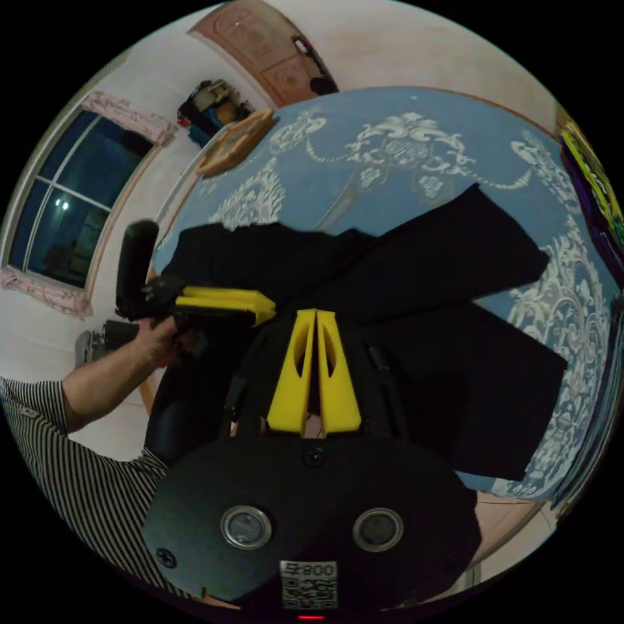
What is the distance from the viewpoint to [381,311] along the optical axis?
12.11 inches

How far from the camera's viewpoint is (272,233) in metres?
0.471

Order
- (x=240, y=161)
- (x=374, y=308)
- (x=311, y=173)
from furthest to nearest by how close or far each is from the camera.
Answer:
1. (x=240, y=161)
2. (x=311, y=173)
3. (x=374, y=308)

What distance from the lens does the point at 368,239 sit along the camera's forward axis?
0.359 meters

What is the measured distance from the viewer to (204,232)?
62.5 centimetres

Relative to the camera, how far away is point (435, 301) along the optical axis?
272 mm

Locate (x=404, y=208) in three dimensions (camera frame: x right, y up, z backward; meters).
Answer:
(0.203, 0.252, -0.339)

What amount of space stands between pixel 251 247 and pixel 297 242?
150mm

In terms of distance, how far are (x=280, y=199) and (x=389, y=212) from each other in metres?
0.363

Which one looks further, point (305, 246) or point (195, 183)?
point (195, 183)

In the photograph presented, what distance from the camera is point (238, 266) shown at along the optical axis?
1.612ft

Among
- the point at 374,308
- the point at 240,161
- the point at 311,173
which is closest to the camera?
the point at 374,308

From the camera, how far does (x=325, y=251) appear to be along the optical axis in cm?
38.0

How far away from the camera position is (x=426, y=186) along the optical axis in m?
0.319

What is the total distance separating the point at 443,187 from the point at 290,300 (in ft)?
1.500

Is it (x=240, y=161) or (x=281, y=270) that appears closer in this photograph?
(x=281, y=270)

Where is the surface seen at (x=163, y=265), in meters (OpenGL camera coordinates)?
(-0.950, 0.343, -0.890)

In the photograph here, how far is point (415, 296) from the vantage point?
28.7cm

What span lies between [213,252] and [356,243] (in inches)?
19.24

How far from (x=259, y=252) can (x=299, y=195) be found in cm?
22.3

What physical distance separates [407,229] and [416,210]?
0.065m

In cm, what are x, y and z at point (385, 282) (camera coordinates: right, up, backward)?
(13.0, 6.9, -31.5)

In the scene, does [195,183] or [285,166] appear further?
[195,183]
